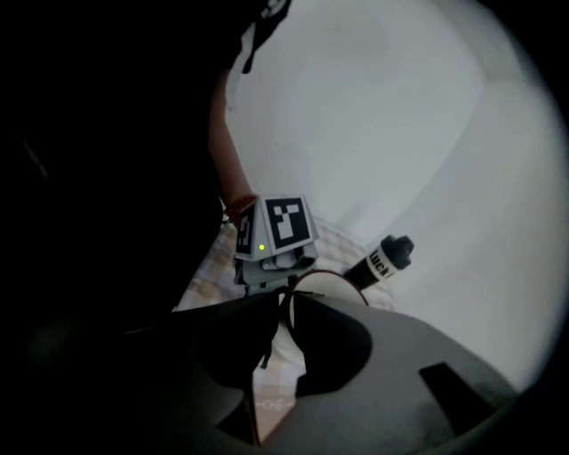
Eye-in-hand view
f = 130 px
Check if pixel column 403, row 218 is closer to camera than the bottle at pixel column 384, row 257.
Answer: no
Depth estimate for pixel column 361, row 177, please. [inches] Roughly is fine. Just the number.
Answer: 18
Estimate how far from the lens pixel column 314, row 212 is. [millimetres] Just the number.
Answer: 566
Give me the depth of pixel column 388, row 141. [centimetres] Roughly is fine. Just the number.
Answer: 35
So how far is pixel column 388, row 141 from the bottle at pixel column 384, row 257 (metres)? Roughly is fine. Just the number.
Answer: 0.40
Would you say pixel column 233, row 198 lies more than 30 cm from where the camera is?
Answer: no
